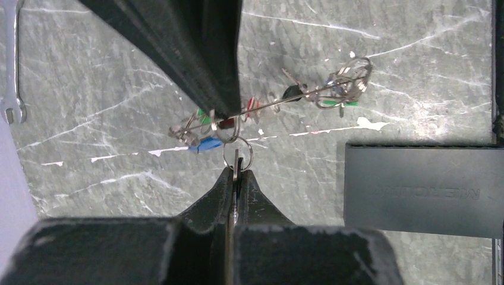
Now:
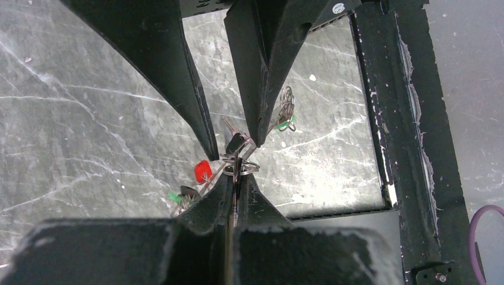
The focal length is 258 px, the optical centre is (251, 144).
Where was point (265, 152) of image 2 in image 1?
[328, 64]
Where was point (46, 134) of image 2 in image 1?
[118, 46]
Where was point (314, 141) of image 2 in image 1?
[396, 50]
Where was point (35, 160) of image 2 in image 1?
[112, 71]
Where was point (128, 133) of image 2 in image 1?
hidden
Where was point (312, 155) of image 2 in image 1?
[390, 69]
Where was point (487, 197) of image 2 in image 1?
out of view
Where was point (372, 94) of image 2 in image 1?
out of view
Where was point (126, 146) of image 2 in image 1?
hidden
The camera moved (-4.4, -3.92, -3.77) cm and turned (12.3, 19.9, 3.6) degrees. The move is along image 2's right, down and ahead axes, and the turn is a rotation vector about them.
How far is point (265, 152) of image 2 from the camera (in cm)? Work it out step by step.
In image 1: (328, 64)
Lens distortion: small
Without the rotation = (328, 64) rotated by (-12.3, -19.9, -3.6) degrees = (232, 122)
Shift in x = 232 - 265 = -33 px
Pixels from centre = 232 - 251 = -19 px
Depth = (focal length · move right - pixels from centre · move ahead) / shift = (258 · (-4.4) - (-19) · (-3.77)) / (-33) = (-1135.2 - 71.63) / (-33) = -1206.83 / (-33) = 36.6 cm
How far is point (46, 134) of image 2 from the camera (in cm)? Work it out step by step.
In image 1: (118, 46)
Lens distortion: small
Without the rotation = (118, 46) rotated by (-12.3, -19.9, -3.6) degrees = (-18, 100)
Shift in x = -18 - 46 = -64 px
Pixels from centre = -18 - 251 = -269 px
Depth = (focal length · move right - pixels from centre · move ahead) / shift = (258 · (-4.4) - (-269) · (-3.77)) / (-64) = (-1135.2 - 1014.13) / (-64) = -2149.33 / (-64) = 33.6 cm
